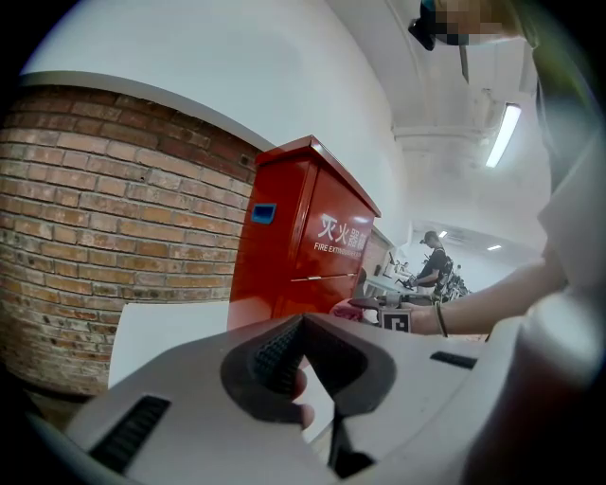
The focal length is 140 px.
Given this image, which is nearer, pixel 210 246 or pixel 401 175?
pixel 210 246

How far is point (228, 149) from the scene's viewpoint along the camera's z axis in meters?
0.47

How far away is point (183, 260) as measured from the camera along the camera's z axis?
0.44 m

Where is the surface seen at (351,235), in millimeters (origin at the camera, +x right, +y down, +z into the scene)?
(121, -18, 335)

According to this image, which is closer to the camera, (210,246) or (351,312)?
(351,312)

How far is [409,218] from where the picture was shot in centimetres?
278.6

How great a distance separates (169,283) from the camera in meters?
0.42

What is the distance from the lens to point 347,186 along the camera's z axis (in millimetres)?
276

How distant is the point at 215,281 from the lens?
1.808 ft

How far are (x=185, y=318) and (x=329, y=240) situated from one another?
1.847 ft

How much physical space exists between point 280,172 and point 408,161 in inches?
122.38

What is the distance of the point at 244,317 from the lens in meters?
0.27

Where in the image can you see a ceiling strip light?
(502,134)

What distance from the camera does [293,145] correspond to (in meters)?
0.20

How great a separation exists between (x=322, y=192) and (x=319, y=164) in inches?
1.85

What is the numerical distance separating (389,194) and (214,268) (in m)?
1.96

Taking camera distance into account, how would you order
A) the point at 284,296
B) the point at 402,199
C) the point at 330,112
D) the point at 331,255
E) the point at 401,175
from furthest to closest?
1. the point at 402,199
2. the point at 401,175
3. the point at 330,112
4. the point at 331,255
5. the point at 284,296

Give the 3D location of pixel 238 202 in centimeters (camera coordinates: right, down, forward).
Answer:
(-26.4, -17.0, 55.6)
